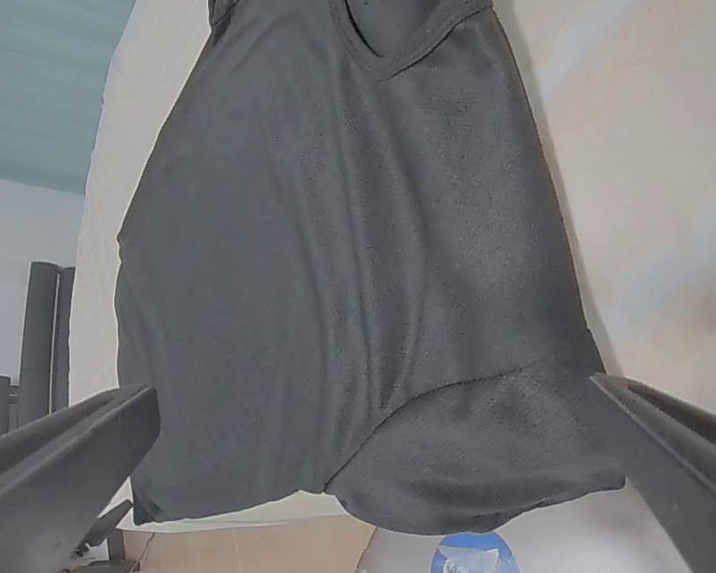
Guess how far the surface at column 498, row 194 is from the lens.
Roughly 6.3 in.

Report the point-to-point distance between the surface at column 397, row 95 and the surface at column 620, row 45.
Best guess: 4.3 in.

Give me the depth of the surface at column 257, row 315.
The camera is 12.4 in from the surface at column 257, row 315.

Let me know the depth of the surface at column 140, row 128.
Approximately 28.3 in.

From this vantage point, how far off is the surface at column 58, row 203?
The depth is 94.9 in.

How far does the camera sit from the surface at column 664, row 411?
Close to 3.0 in.

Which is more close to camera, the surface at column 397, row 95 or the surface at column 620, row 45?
Closer: the surface at column 620, row 45

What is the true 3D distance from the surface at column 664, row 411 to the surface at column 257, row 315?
Looks like 10.5 in.

